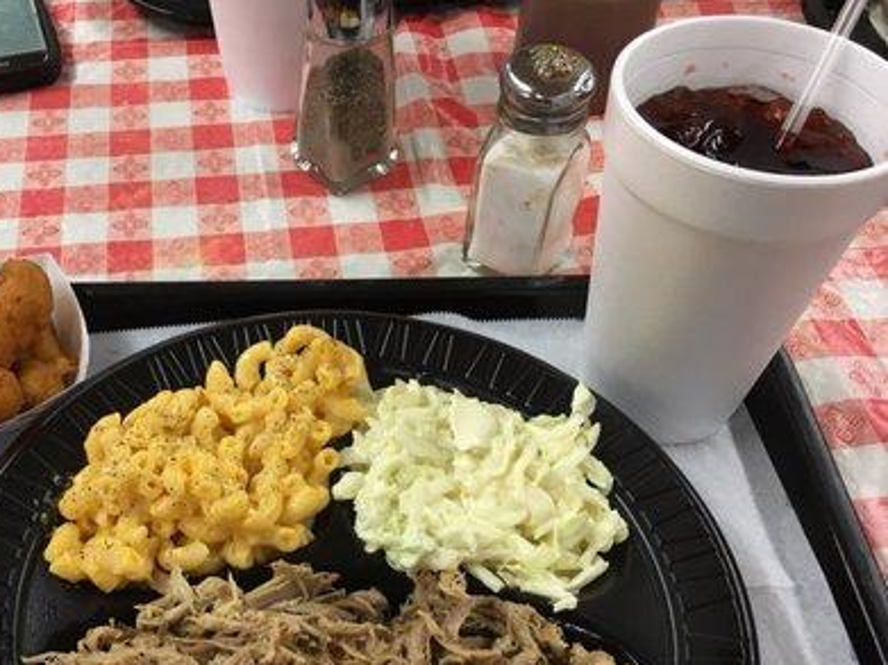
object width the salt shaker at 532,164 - 40 mm
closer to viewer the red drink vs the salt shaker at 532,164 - the red drink
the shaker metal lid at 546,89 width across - 35 mm
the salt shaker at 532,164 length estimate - 88 mm
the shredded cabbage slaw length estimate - 97 mm
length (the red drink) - 75 mm
